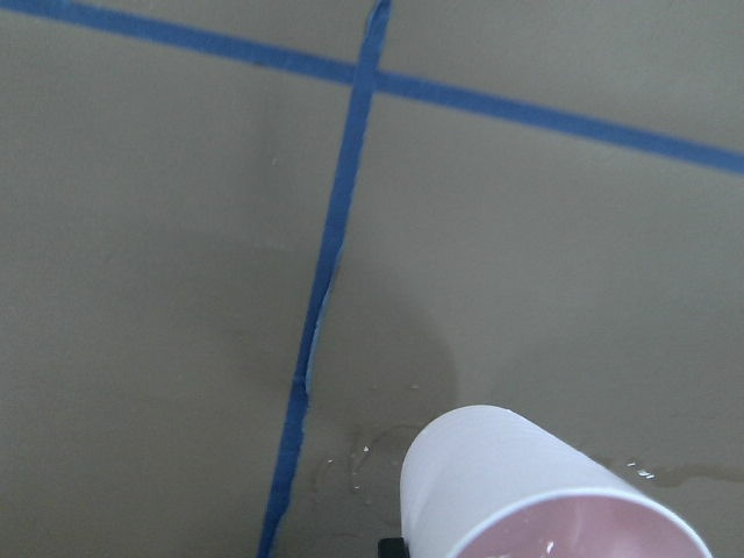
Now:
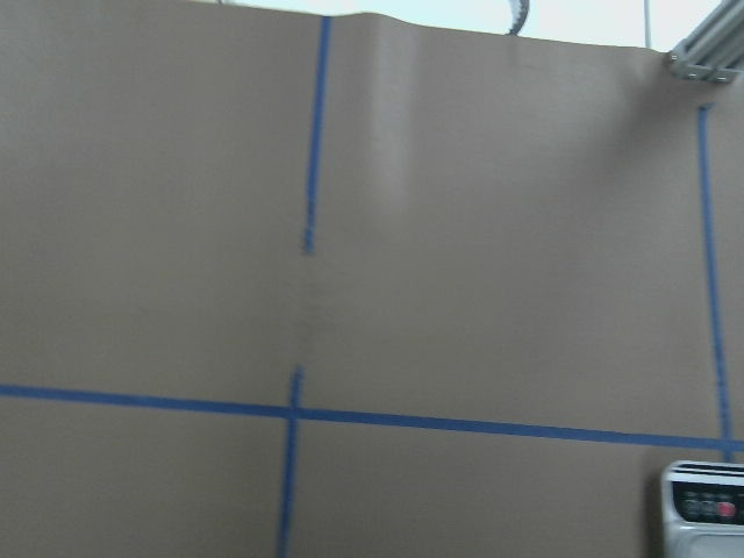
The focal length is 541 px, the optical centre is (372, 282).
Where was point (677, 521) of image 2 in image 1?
out of view
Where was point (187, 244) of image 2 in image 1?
out of view
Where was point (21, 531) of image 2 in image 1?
out of view
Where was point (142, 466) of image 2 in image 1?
[47, 180]
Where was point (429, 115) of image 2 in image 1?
out of view
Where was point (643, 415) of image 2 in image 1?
out of view
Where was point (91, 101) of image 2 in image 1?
out of view
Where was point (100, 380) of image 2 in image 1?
out of view
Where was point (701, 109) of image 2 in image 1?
out of view
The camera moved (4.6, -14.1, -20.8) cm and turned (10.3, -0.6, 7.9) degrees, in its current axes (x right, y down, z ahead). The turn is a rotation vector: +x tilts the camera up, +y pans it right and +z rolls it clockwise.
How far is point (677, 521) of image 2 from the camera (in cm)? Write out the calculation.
In image 1: out of view, so can't triangulate
Depth by eye ≈ 46.4 cm
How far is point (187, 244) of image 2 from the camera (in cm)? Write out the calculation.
In image 1: out of view, so can't triangulate
Depth by eye ≈ 51.0 cm
